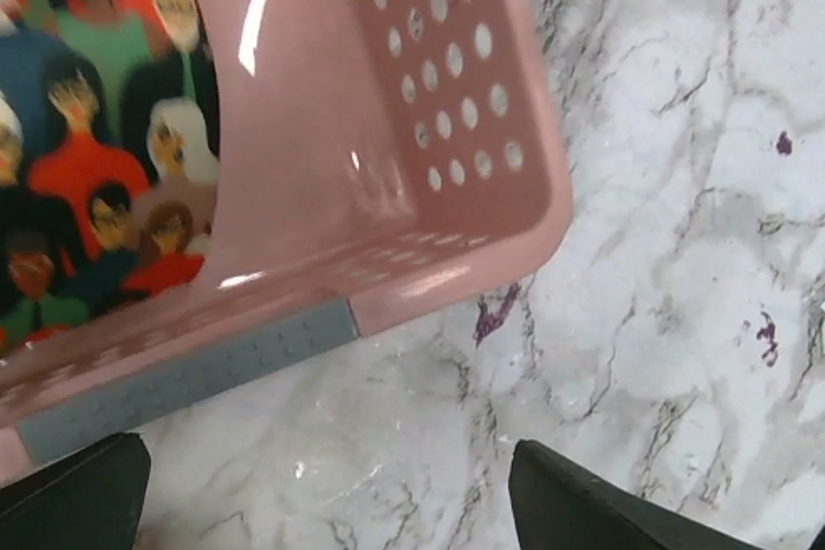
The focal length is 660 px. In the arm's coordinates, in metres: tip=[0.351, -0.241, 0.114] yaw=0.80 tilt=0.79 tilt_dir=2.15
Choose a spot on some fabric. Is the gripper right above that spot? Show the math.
Fabric: at (44, 94)
Where the gripper would land: (268, 397)
Gap right in the picture ≈ -0.053 m
Gap up in the picture ≈ 0.076 m
Picture right, in the arm's axes = (cos(yaw), sin(yaw)) = (cos(0.80), sin(0.80)) = (0.697, 0.717)
Picture up, in the arm's axes = (-sin(yaw), cos(yaw)) = (-0.717, 0.697)
Move = gap right · picture right + gap up · picture up = -0.053 · (0.697, 0.717) + 0.076 · (-0.717, 0.697) = (-0.091, 0.015) m
Target = tip + move = (0.351, -0.241) + (-0.091, 0.015) = (0.260, -0.226) m
Distance to move = √((-0.091)² + 0.015²) = 0.092 m
Lined up (within 0.02 m)? 0.092 ≥ 0.02, so no
